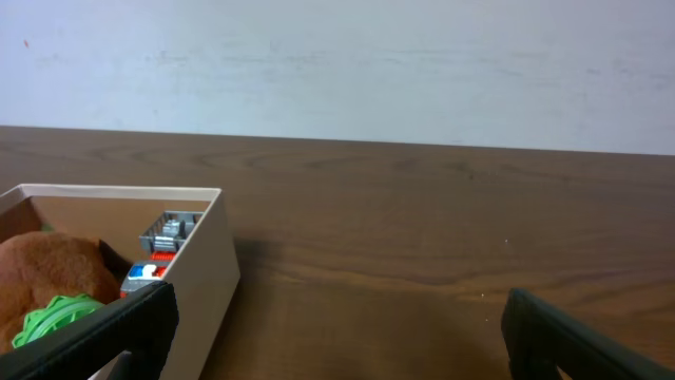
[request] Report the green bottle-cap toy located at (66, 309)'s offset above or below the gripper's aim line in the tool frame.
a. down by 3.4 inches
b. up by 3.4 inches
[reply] a. down by 3.4 inches
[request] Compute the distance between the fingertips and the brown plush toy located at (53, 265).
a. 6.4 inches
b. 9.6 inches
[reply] b. 9.6 inches
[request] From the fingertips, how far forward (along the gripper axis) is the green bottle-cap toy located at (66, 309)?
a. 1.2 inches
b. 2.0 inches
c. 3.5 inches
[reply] c. 3.5 inches
